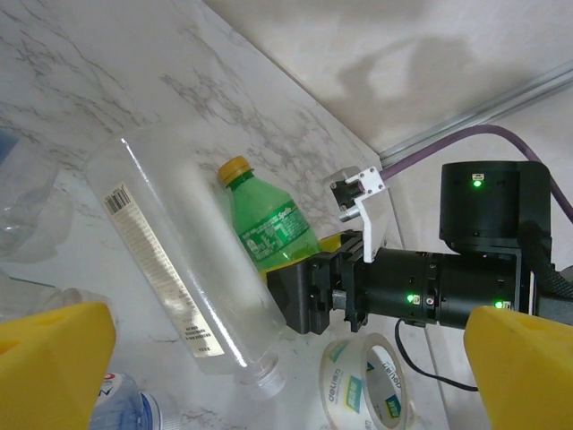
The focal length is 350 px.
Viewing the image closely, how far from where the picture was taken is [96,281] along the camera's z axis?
0.717 ft

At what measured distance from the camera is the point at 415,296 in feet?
0.822

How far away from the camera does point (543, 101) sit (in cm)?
66.4

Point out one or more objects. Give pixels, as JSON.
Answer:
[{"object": "clear bottle", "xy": [170, 260]}]

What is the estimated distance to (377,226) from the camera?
277mm

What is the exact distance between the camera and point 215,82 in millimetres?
397

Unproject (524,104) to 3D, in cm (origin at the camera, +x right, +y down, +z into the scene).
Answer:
(46.4, -21.2, 67.3)

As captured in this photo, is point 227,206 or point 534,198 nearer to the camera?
point 534,198

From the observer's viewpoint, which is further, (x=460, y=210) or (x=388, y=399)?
(x=388, y=399)

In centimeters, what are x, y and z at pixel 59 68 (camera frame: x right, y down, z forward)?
(-16.3, -10.5, 25.1)

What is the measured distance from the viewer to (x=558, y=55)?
0.606 m

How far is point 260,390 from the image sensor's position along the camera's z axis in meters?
0.249

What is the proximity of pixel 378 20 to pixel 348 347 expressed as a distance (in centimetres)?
44.6

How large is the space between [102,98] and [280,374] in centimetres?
24.9

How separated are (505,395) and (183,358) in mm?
216

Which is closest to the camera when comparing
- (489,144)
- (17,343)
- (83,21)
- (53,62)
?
(17,343)

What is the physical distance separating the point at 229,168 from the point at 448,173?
7.36 inches

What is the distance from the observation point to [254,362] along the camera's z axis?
0.755ft
